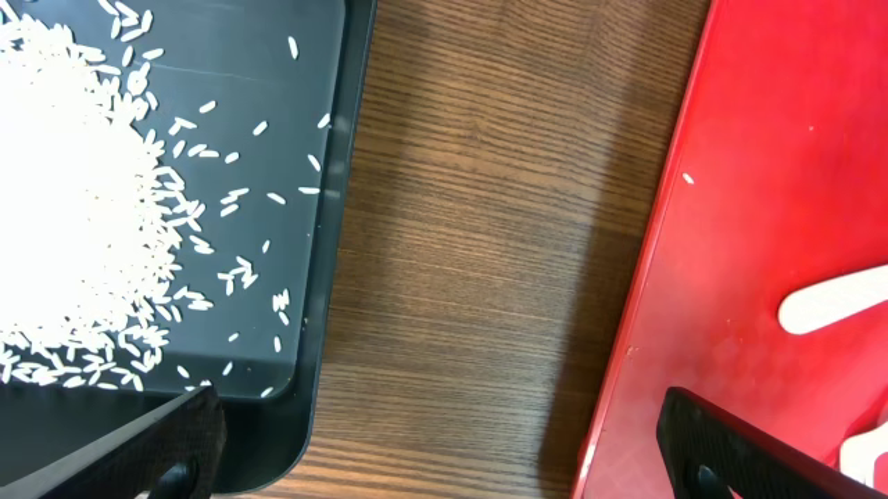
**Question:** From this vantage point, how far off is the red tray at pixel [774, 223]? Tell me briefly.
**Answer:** Close to 20.8 centimetres.

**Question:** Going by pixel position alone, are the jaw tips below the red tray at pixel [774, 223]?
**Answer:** Yes.

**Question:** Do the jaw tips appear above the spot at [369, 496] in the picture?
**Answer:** Yes.

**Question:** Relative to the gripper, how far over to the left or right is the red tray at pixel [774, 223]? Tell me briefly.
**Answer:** 15.4 centimetres right, approximately.

